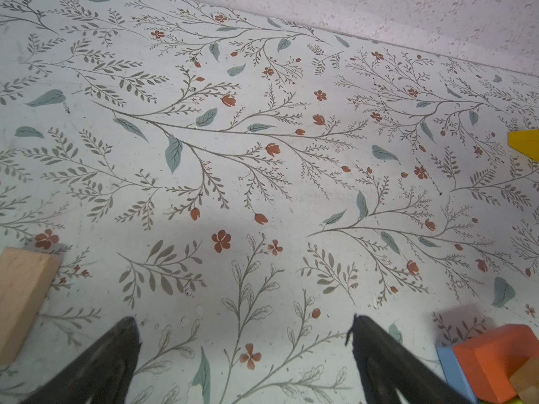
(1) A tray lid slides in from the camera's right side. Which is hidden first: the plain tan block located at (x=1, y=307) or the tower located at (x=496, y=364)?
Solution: The tower
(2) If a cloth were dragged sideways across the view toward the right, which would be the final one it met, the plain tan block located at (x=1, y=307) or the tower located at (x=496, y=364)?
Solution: The tower
